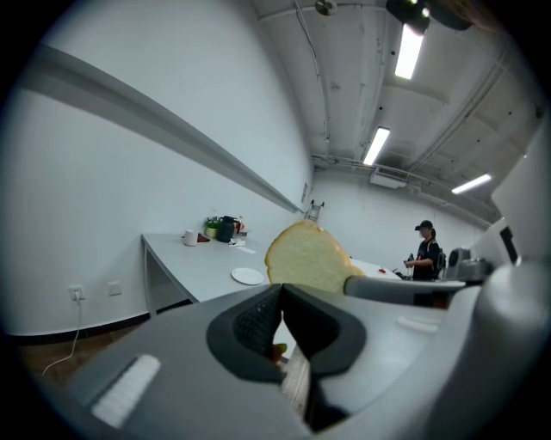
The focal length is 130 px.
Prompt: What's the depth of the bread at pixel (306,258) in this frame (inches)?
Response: roughly 6 in

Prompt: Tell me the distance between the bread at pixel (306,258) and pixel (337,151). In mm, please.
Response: roughly 3572 mm

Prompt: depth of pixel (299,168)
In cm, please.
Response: roughly 243 cm

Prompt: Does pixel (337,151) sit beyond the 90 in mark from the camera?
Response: yep

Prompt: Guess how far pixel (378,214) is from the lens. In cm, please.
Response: roughly 302 cm

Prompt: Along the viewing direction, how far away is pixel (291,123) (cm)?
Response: roughly 168 cm

